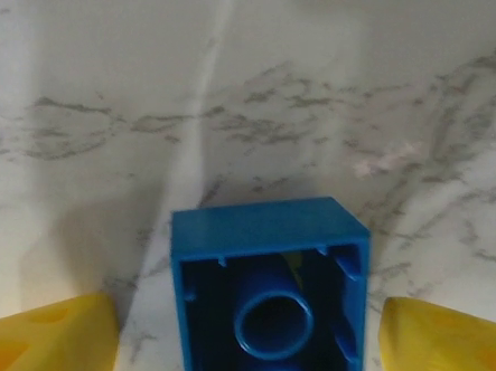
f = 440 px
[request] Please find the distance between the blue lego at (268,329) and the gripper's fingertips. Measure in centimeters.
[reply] 1.7 centimeters
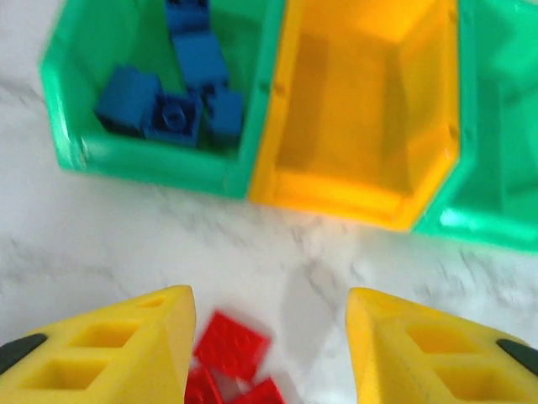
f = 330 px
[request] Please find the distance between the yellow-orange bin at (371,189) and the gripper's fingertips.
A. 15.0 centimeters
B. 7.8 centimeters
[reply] A. 15.0 centimeters
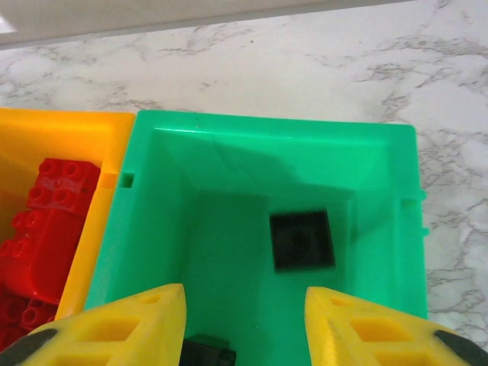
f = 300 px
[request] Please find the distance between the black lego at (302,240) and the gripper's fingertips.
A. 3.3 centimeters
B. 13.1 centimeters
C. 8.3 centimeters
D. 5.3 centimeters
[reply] C. 8.3 centimeters
